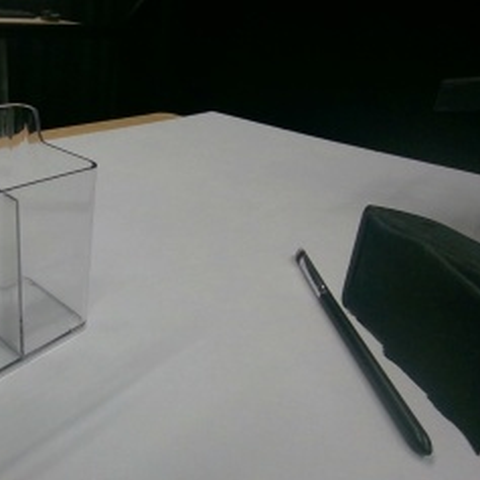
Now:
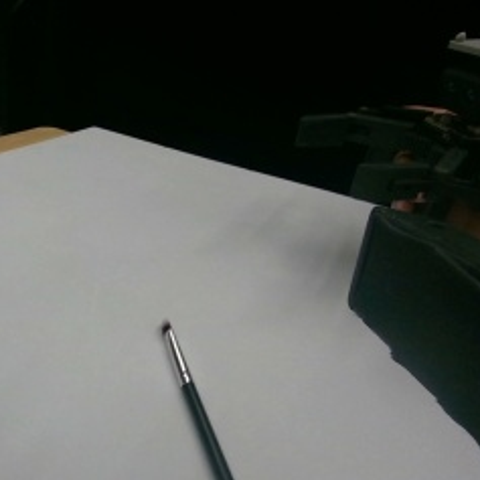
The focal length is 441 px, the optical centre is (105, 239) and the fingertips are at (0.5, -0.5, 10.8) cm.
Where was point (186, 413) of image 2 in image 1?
[325, 314]
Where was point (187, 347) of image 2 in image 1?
[321, 272]
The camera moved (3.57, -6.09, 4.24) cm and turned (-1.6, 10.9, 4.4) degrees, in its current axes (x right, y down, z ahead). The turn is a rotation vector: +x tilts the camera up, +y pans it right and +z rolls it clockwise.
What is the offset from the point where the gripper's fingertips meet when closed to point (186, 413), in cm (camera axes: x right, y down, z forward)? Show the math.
Match in image 1: (325, 314)
Lens distortion: small
Without the rotation = (325, 314) rotated by (1.6, -10.9, -4.4) degrees = (232, 284)
Shift in y = 284 - 413 = -129 px
Pixels from centre = 284 - 239 = 45 px
Depth = (focal length × move down - pixels from centre × move ahead) / shift = (441 × (-6.09) - 45 × 4.24) / (-129) = (-2685.69 - 190.8) / (-129) = -2876.49 / (-129) = 22.3 cm
Right of the camera = (x - centre x) × depth / focal length = (186 - 105) × 22.3 / 441 = 4.1 cm
Down from the camera = (y - centre y) × depth / focal length = (413 - 239) × 22.3 / 441 = 8.8 cm
From the fingertips = (right, down, depth) - fingertips = (4.1, 8.8, 22.3) - (0.5, -0.5, 10.8) = (3.6, 9.3, 11.5) cm
Between the fingers? no
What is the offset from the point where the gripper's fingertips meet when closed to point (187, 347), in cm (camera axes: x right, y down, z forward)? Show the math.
Match in image 1: (321, 272)
Lens distortion: small
Without the rotation = (321, 272) rotated by (1.6, -10.9, -4.4) degrees = (226, 245)
Shift in y = 245 - 347 = -102 px
Pixels from centre = 245 - 239 = 6 px
Depth = (focal length × move down - pixels from centre × move ahead) / shift = (441 × (-6.09) - 6 × 4.24) / (-102) = (-2685.69 - 25.44) / (-102) = -2711.13 / (-102) = 26.6 cm
Right of the camera = (x - centre x) × depth / focal length = (187 - 105) × 26.6 / 441 = 4.9 cm
Down from the camera = (y - centre y) × depth / focal length = (347 - 239) × 26.6 / 441 = 6.5 cm
From the fingertips = (right, down, depth) - fingertips = (4.9, 6.5, 26.6) - (0.5, -0.5, 10.8) = (4.4, 7.0, 15.8) cm
Between the fingers? no
